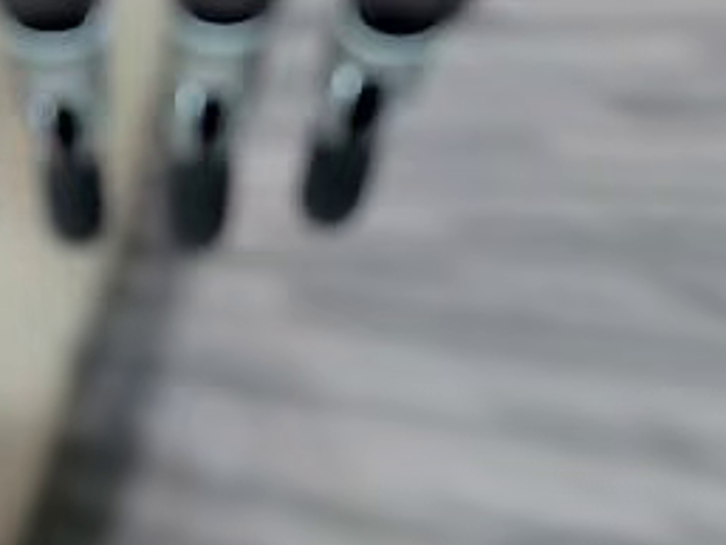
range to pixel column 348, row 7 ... 12.0 centimeters
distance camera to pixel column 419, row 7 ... 11.4 centimeters
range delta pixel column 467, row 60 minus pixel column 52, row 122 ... 52.8 centimeters
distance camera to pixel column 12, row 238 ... 64.0 centimeters
